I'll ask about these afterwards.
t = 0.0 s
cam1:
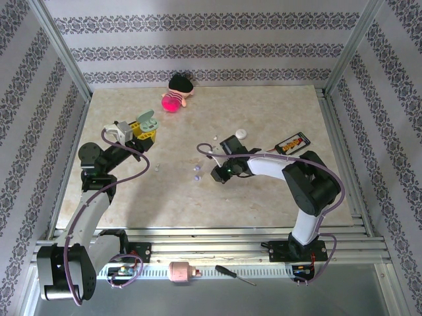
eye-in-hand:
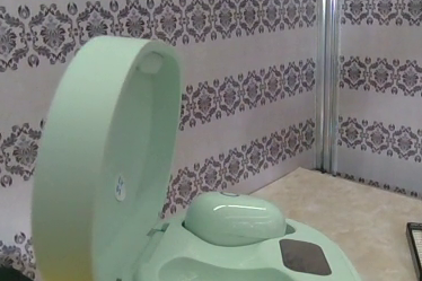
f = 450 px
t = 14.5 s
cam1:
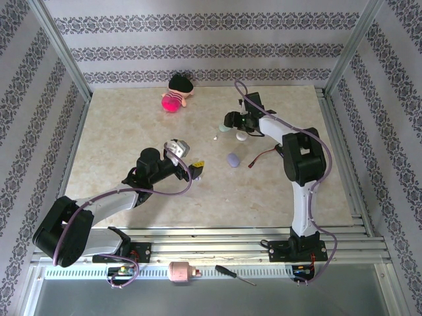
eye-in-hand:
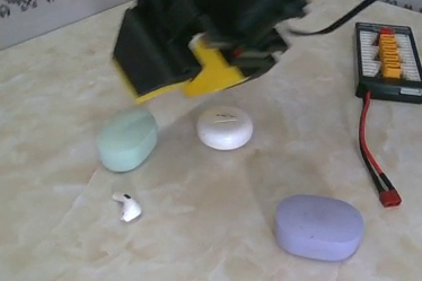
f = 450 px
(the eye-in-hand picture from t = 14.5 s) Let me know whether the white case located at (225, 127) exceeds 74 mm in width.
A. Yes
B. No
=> B.
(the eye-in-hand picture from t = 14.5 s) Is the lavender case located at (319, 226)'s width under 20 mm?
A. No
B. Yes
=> A.
